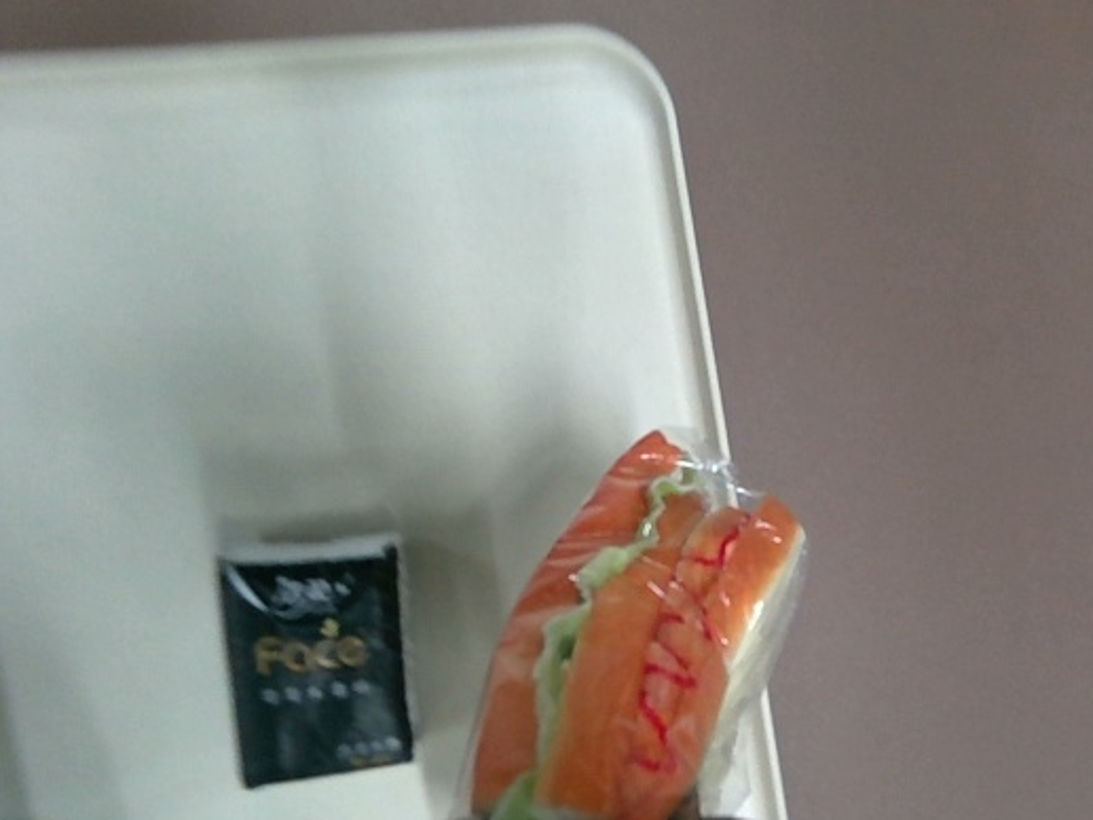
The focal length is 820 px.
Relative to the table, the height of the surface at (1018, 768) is 0.0cm.
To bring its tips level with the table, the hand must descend 14.4cm.
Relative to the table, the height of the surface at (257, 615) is 2.9cm.
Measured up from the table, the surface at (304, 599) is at 2.9cm.
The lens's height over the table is 29.5cm.
